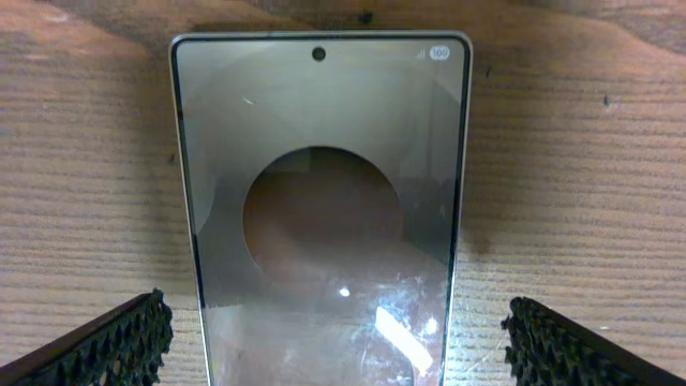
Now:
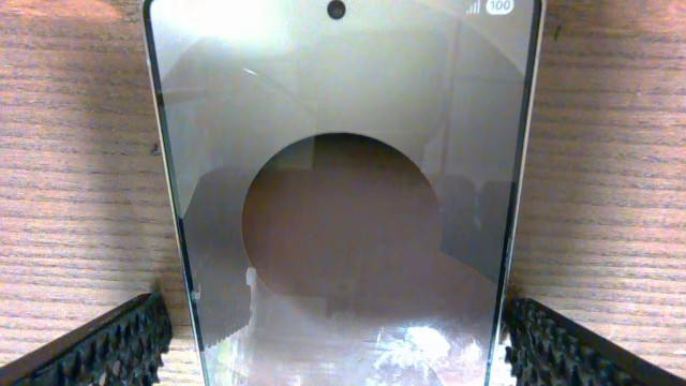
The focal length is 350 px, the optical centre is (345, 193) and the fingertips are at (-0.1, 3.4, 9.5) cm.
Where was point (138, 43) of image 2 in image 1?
[164, 76]
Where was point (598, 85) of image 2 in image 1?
[522, 111]
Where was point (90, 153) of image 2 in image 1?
[118, 162]
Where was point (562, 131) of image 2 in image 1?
[496, 146]
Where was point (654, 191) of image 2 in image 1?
[571, 193]
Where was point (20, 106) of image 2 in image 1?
[63, 124]
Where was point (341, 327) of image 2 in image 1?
[323, 305]
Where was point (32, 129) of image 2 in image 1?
[71, 142]
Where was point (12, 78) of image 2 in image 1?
[58, 102]
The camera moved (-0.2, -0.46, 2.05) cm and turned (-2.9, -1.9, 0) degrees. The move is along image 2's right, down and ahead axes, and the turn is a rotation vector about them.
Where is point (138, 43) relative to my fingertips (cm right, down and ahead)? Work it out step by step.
Same point in image 1: (164, 76)
Lens distortion: small
Without the rotation = (164, 76) rotated by (2.9, 1.9, 0) degrees = (175, 58)
Disparity in x = 175 − 138 = 37 px
Pixels from centre = 175 − 345 = -170 px
Depth = (focal length × move right − pixels from centre × move ahead) / disparity = (350 × (-0.2) − (-170) × 2.05) / 37 = (-70 − (-348.5)) / 37 = 278.5 / 37 = 7.5 cm
Right of the camera = (x − centre x) × depth / focal length = (138 − 345) × 7.5 / 350 = -4.4 cm
Down from the camera = (y − centre y) × depth / focal length = (43 − 193) × 7.5 / 350 = -3.2 cm
Offset = (right, down, depth) − fingertips = (-4.4, -3.2, 7.5) − (-0.1, 3.4, 9.5) = (-4.3, -6.6, -2.0) cm
Would closing now pinch that exact spot? no
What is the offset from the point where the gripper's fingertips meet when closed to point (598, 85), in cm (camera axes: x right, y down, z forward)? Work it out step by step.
Same point in image 1: (522, 111)
Lens distortion: small
Without the rotation = (522, 111) rotated by (2.9, 1.9, 0) degrees = (539, 90)
Disparity in x = 539 − 598 = -59 px
Pixels from centre = 539 − 345 = 194 px
Depth = (focal length × move right − pixels from centre × move ahead) / disparity = (350 × (-0.2) − 194 × 2.05) / (-59) = (-70 − 397.7) / (-59) = -467.7 / (-59) = 7.9 cm
Right of the camera = (x − centre x) × depth / focal length = (598 − 345) × 7.9 / 350 = 5.7 cm
Down from the camera = (y − centre y) × depth / focal length = (85 − 193) × 7.9 / 350 = -2.4 cm
Offset = (right, down, depth) − fingertips = (5.7, -2.4, 7.9) − (-0.1, 3.4, 9.5) = (5.8, -5.8, -1.6) cm
Would closing now pinch that exact spot? no
